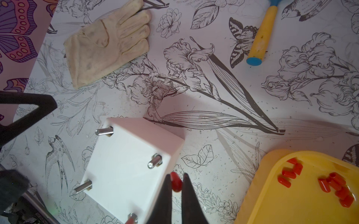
**Question:** The single red screw protection sleeve at x=176, y=182 and point x=316, y=16: which one is nearer to the camera?
**Answer:** the single red screw protection sleeve at x=176, y=182

**Question:** Point x=151, y=149: more than 23 centimetres from the lens or not? Yes or no?
**Answer:** no

**Question:** Give me the range from the camera to point x=317, y=214. Use cm.
**Answer:** 20.6 centimetres

